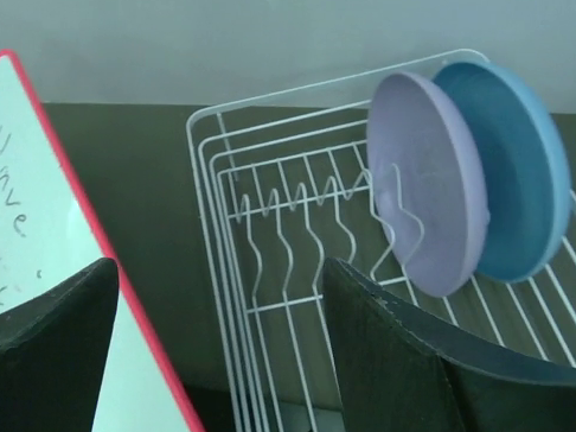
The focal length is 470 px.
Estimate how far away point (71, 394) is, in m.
0.103
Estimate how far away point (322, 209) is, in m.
0.519
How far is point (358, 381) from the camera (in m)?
0.108
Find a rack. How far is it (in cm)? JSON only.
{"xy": [282, 176], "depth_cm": 54.6}
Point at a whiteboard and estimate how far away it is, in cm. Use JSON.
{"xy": [6, 227], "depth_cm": 39.9}
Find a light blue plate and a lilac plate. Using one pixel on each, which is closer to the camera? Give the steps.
Light blue plate: at (511, 126), depth ≈ 35.5 cm
Lilac plate: at (418, 135), depth ≈ 40.0 cm
Depths: 35.5 < 40.0
Answer: light blue plate
